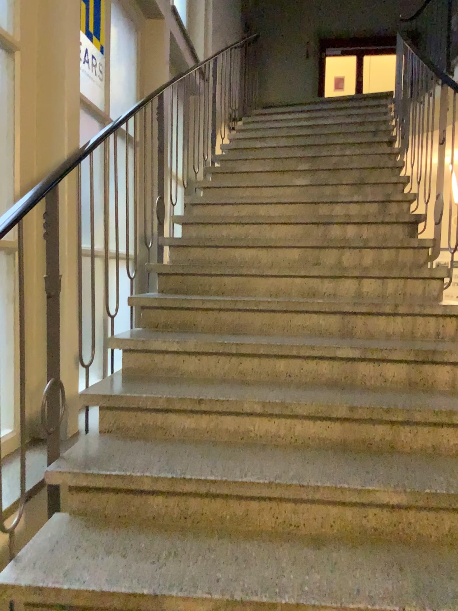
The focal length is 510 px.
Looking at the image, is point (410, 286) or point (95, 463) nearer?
point (95, 463)

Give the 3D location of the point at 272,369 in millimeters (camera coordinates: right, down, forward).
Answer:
(180, 292, 2078)

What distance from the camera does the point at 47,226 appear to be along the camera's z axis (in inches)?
65.6

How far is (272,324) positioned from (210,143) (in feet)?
8.59

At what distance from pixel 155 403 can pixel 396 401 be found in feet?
2.95

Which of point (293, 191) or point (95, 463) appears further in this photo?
point (293, 191)

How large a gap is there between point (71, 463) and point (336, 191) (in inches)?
109

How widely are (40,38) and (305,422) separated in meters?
2.01

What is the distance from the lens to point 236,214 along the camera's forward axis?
3.42 m

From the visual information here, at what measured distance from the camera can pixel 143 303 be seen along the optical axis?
2.55 metres

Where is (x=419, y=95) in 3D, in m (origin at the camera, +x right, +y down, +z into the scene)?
(1.25, -1.32, 3.29)

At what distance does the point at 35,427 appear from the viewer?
7.00 feet

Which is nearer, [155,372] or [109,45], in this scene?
[155,372]

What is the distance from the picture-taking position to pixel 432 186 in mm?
3092

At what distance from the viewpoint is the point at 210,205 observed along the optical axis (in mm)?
3588

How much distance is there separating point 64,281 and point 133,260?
921mm

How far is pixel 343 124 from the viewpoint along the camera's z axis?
4965 millimetres

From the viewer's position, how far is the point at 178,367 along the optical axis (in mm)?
2123

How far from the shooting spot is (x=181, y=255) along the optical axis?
2.92 meters

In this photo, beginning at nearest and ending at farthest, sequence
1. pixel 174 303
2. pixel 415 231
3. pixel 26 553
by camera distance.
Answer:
pixel 26 553, pixel 174 303, pixel 415 231

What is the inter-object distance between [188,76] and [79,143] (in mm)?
2097

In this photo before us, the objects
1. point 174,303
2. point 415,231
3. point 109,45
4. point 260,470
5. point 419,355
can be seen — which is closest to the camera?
point 260,470

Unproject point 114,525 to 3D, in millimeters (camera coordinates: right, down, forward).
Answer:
(-348, 692, 1551)
